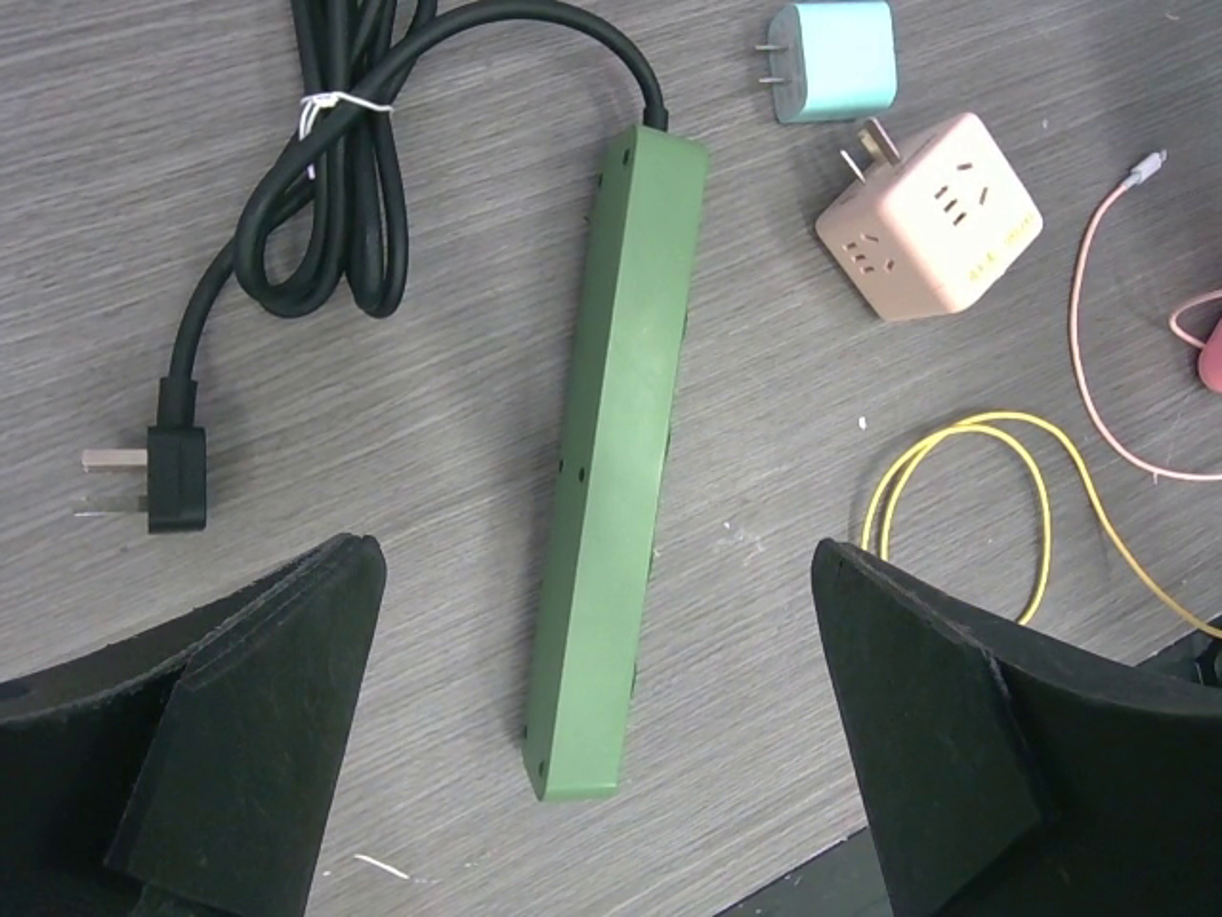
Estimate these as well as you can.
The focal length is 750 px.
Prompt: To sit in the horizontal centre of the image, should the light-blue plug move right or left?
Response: left

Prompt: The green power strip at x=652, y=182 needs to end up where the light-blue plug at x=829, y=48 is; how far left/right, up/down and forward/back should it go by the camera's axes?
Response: 7.2 centimeters right; 6.6 centimeters up; 3.3 centimeters forward

